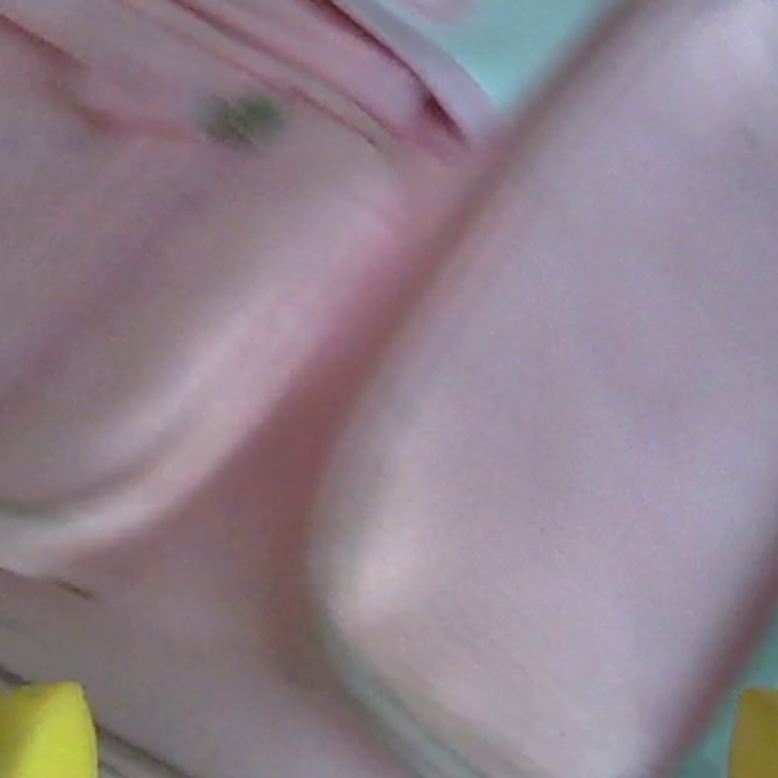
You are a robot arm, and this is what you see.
(1) How far sideways must you move the gripper to be aligned with the bag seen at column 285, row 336?
Solution: 0.022 meters left
(2) As viewed from the wrist camera, by how much is the bag above or below the gripper's line?
Solution: 0.010 meters up
(3) How far ahead of your fingertips is the bag, counting only the way the gripper faces?
Solution: around 0.082 meters
